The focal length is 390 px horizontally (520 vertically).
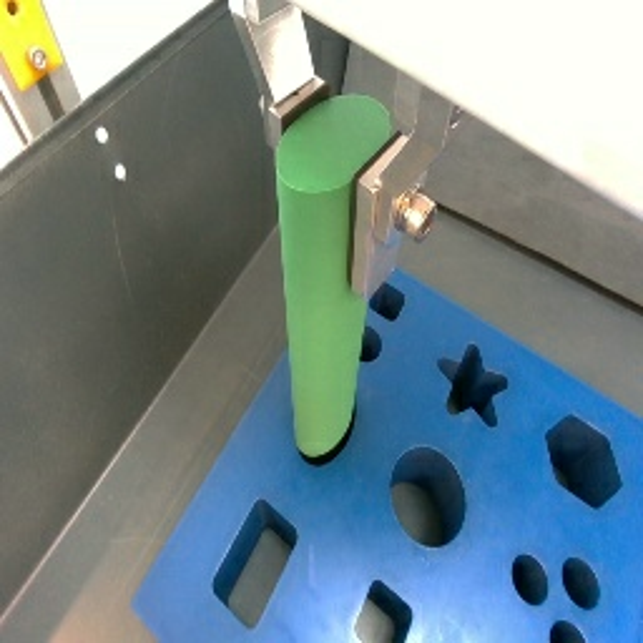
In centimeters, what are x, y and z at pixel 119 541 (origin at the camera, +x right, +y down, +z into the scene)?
(-13.0, 11.0, 25.9)

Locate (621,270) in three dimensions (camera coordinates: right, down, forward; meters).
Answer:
(0.274, -0.034, 0.345)

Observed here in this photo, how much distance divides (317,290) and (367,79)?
33.3cm

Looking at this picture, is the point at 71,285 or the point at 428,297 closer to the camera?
the point at 71,285

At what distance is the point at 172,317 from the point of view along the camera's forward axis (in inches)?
12.06

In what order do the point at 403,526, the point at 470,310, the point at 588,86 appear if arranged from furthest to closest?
the point at 470,310 → the point at 403,526 → the point at 588,86

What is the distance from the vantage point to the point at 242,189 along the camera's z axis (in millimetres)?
344

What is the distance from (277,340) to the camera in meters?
0.331

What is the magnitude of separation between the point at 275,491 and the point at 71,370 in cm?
14.3

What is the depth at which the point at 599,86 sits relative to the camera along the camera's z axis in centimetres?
6.3

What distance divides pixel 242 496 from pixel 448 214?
0.295 metres

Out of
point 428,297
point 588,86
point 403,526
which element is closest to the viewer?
point 588,86

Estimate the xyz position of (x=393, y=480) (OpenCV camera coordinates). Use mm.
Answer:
(50, 77, 250)

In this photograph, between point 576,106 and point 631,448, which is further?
point 631,448

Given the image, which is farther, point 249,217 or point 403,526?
point 249,217

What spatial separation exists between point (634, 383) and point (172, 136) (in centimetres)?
38.8

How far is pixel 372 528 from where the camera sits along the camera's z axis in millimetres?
216

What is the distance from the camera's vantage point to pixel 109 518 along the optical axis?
0.265 metres

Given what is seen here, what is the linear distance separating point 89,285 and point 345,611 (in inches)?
8.26

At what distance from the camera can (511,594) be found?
20.2 cm

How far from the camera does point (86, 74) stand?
0.273 metres

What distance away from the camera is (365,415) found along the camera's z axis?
247 mm

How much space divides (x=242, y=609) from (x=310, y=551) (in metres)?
0.065
